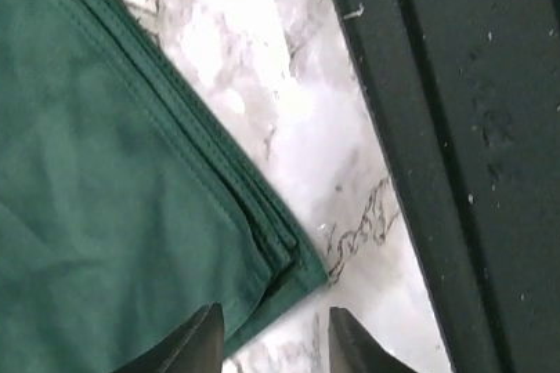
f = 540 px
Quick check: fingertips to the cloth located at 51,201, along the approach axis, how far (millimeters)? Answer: Approximately 69 millimeters.
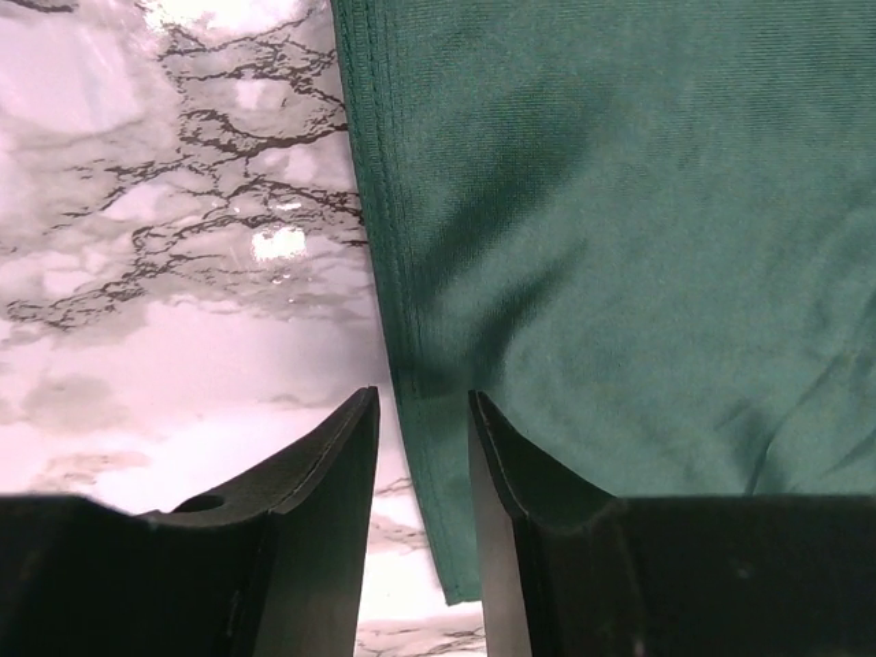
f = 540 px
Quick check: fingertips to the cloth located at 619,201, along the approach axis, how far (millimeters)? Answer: Approximately 30 millimeters.
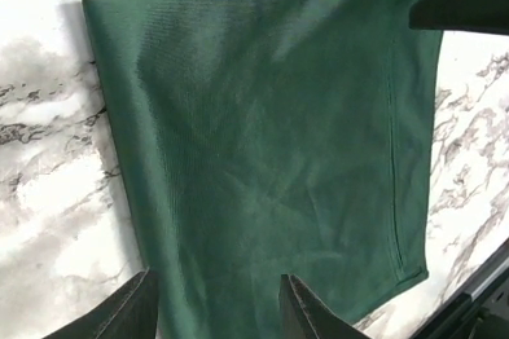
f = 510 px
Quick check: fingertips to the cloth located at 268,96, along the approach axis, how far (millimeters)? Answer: Approximately 151 millimeters.
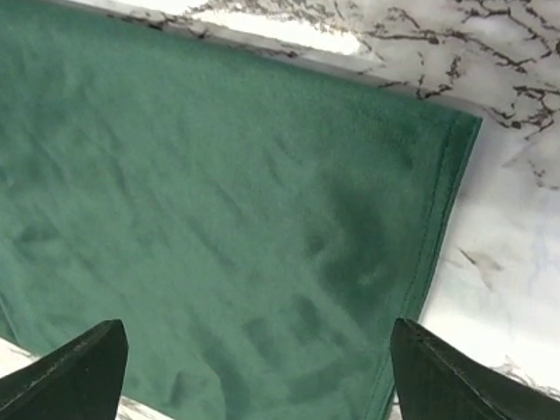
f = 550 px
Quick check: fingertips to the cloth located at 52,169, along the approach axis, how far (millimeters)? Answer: Approximately 107 millimeters.
